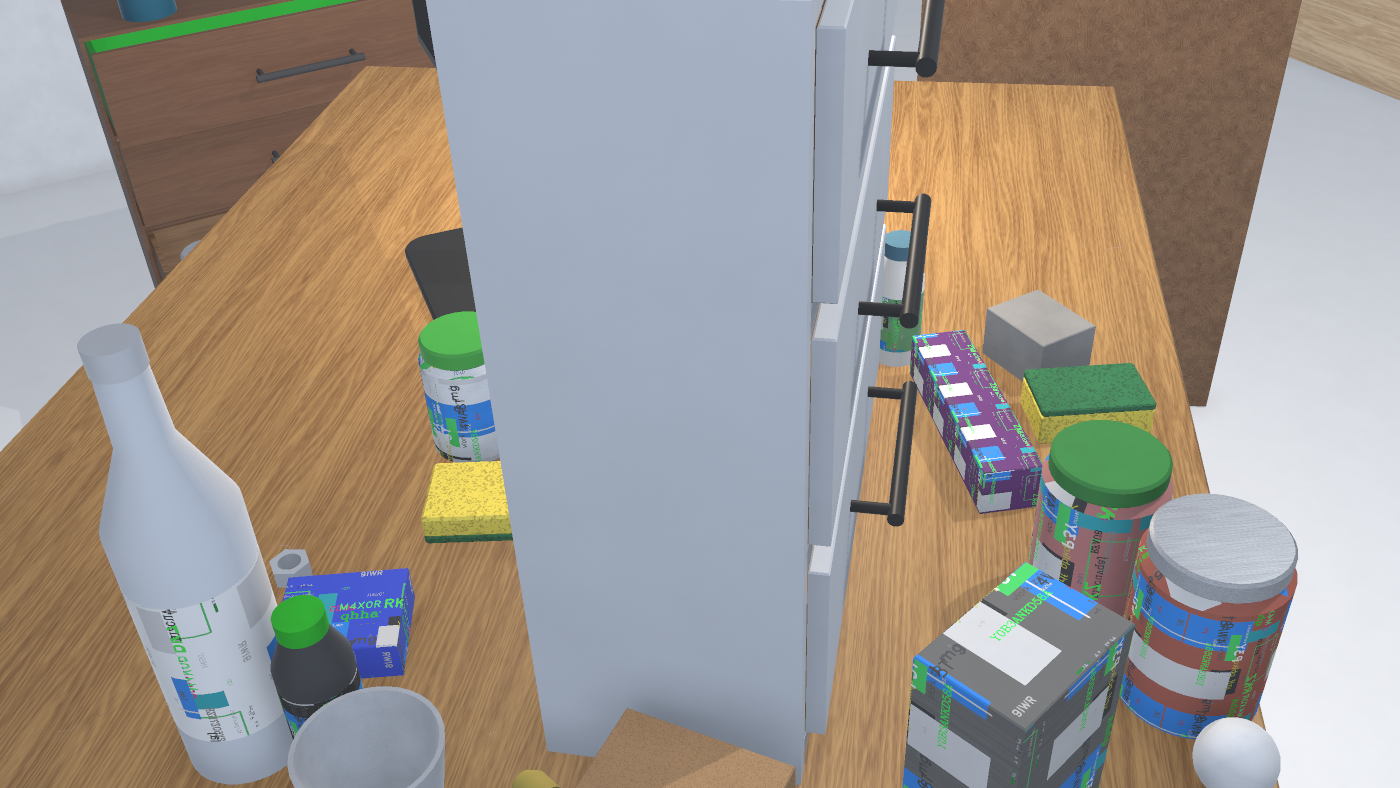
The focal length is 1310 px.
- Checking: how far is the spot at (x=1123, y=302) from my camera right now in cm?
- 120.4 cm
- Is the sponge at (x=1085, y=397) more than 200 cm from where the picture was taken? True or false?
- false
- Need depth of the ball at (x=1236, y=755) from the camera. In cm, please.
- 73.8 cm
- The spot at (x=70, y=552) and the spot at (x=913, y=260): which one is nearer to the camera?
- the spot at (x=913, y=260)
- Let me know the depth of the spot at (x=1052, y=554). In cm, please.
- 85.2 cm
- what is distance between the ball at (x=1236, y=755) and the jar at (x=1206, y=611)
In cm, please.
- 8.4 cm
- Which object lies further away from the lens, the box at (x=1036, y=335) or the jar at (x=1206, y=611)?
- the box
